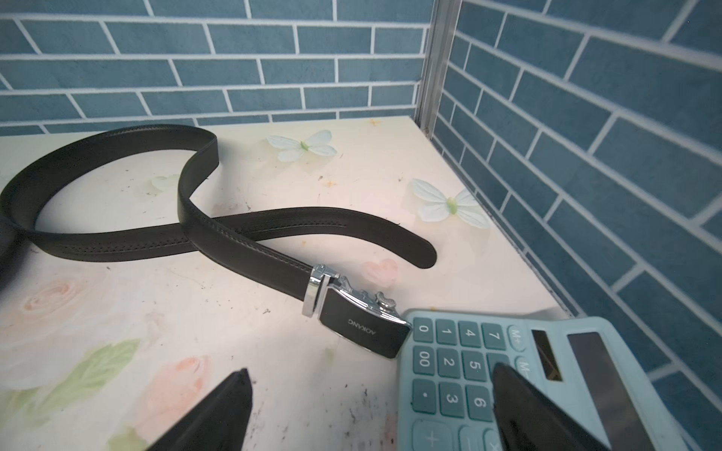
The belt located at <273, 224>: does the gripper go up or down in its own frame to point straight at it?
Down
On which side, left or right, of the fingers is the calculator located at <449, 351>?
Right
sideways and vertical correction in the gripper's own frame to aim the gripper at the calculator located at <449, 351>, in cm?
6.5 centimeters right, then 7.1 centimeters down
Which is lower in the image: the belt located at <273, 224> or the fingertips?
The fingertips
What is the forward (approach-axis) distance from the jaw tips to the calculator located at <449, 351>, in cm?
Approximately 6.9 centimeters
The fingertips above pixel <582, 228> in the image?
No
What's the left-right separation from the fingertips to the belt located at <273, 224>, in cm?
9.5 centimeters left
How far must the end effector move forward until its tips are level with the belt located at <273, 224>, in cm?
Approximately 17.8 centimeters
